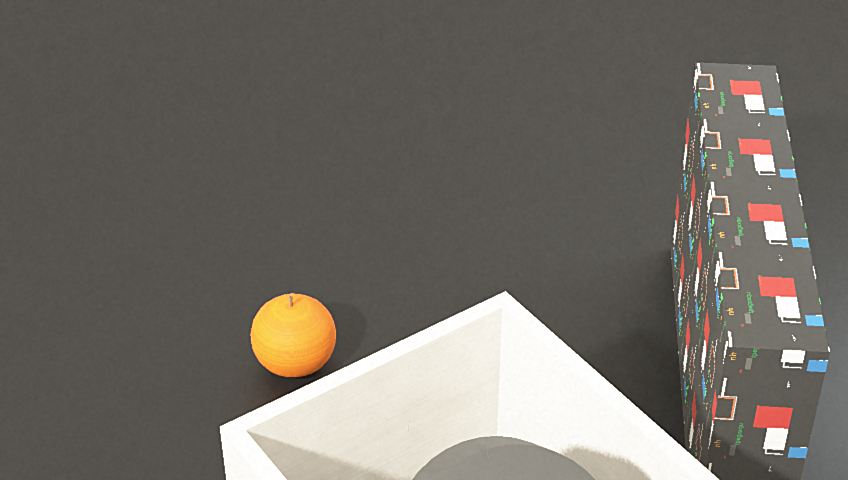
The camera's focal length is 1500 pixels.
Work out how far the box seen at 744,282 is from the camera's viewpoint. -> 91.6 cm.
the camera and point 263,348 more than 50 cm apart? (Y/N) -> Y.
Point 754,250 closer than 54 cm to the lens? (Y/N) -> N.
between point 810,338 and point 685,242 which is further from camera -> Point 685,242.
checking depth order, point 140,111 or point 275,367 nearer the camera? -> Point 275,367.
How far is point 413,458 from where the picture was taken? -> 94.1 cm.
